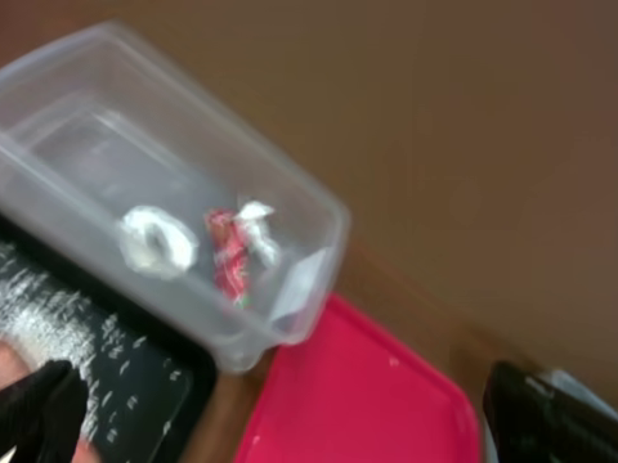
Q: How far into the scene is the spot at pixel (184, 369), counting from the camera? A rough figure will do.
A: 375 millimetres
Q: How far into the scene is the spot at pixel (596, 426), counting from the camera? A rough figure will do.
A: 66 millimetres
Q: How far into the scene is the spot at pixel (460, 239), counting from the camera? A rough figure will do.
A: 577 millimetres
